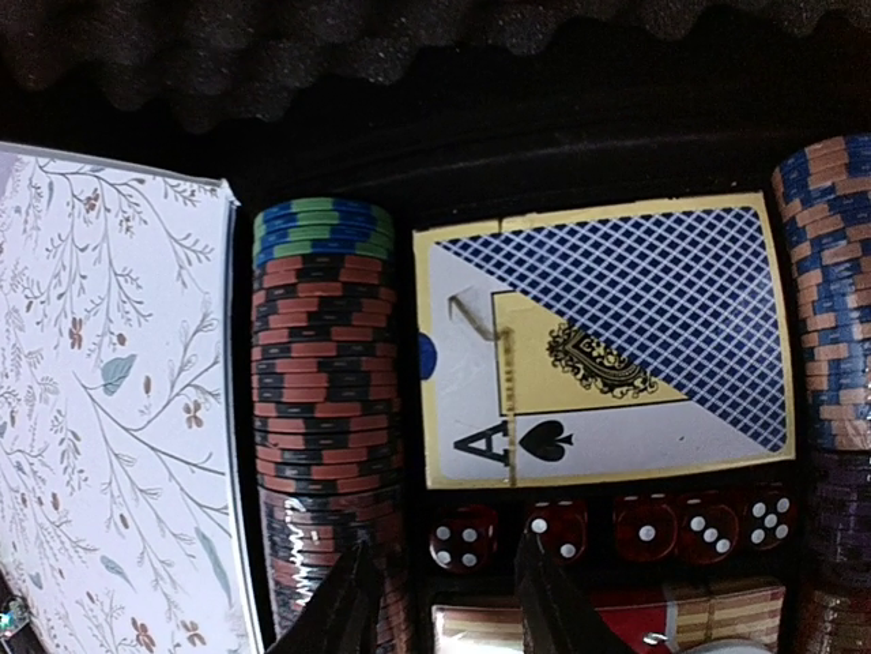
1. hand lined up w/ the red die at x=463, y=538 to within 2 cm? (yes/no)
Yes
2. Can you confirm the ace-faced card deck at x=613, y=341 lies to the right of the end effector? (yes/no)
Yes
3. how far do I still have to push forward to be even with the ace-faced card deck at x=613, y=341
2.5 cm
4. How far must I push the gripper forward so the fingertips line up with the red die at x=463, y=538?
1.2 cm
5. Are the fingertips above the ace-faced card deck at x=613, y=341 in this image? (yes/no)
No
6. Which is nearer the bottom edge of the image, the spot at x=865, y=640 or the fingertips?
The spot at x=865, y=640
